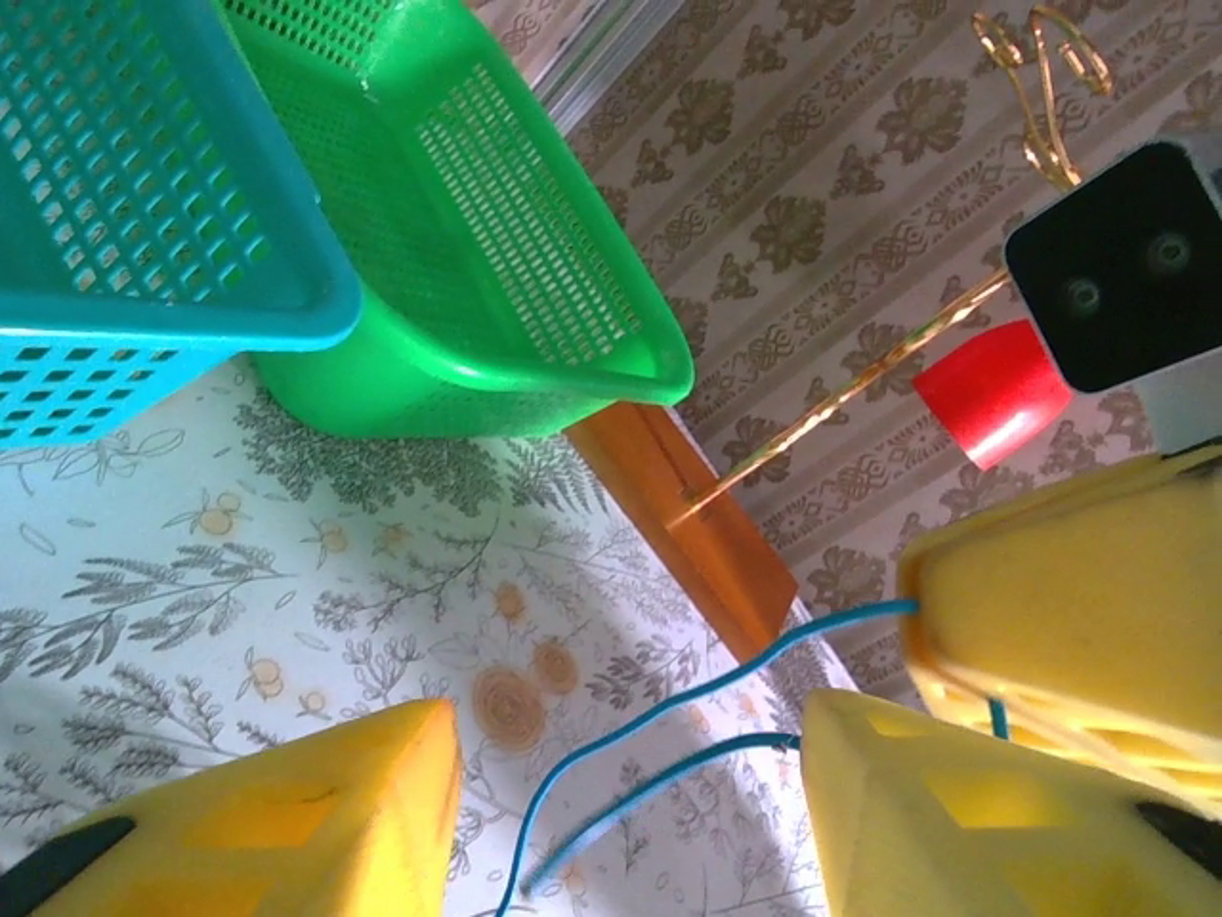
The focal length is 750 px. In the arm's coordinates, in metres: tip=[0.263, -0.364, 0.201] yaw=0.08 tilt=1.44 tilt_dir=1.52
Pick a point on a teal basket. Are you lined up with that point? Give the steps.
Teal basket: pixel (167, 243)
Going straight down, the gripper lands: below the image
Gap right in the image ≈ -0.111 m
Gap up in the image ≈ 0.195 m
Image right, in the arm's axes = (cos(yaw), sin(yaw)) = (cos(0.08), sin(0.08)) = (0.997, 0.080)
Image up, in the arm's axes = (-sin(yaw), cos(yaw)) = (-0.080, 0.997)
Move = gap right × image right + gap up × image up = -0.111 × (0.997, 0.080) + 0.195 × (-0.080, 0.997) = (-0.126, 0.186) m
Goal = tip + move = (0.263, -0.364) + (-0.126, 0.186) = (0.137, -0.178) m
Distance to move = √((-0.126)² + 0.186²) = 0.225 m
Lined up (within 0.02 m)? 0.225 ≥ 0.02, so no
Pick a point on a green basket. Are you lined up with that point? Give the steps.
Green basket: pixel (516, 316)
Going straight down, the gripper lands: below the image
Gap right in the image ≈ 0.042 m
Gap up in the image ≈ 0.409 m
Image right, in the arm's axes = (cos(yaw), sin(yaw)) = (cos(0.08), sin(0.08)) = (0.997, 0.080)
Image up, in the arm's axes = (-sin(yaw), cos(yaw)) = (-0.080, 0.997)
Move = gap right × image right + gap up × image up = 0.042 × (0.997, 0.080) + 0.409 × (-0.080, 0.997) = (0.009, 0.411) m
Goal = tip + move = (0.263, -0.364) + (0.009, 0.411) = (0.272, 0.047) m
Distance to move = √(0.009² + 0.411²) = 0.411 m
Lined up (within 0.02 m)? 0.411 ≥ 0.02, so no
